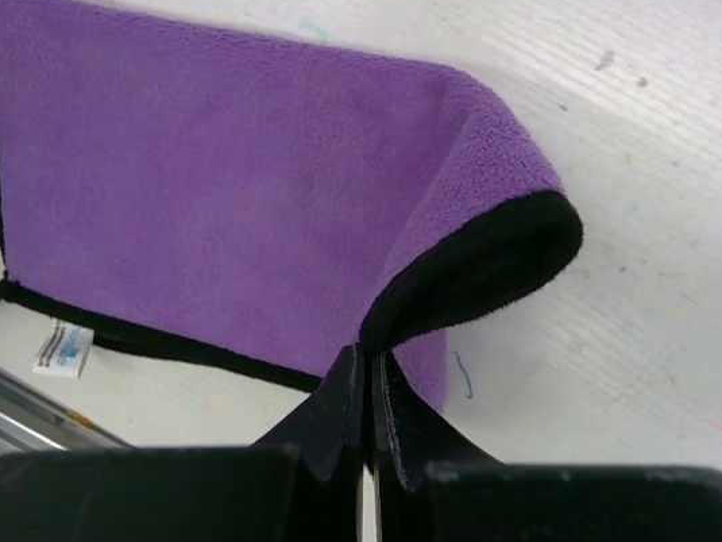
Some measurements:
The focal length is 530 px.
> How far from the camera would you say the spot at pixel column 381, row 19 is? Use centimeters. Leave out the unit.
20.0
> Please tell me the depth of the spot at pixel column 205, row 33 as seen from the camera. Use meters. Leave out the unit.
0.215
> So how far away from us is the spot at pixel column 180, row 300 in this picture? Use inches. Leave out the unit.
10.0
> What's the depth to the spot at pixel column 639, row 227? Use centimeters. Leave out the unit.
20.0
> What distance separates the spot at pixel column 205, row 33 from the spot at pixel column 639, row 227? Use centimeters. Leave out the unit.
18.5
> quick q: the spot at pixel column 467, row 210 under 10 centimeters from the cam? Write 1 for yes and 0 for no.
0
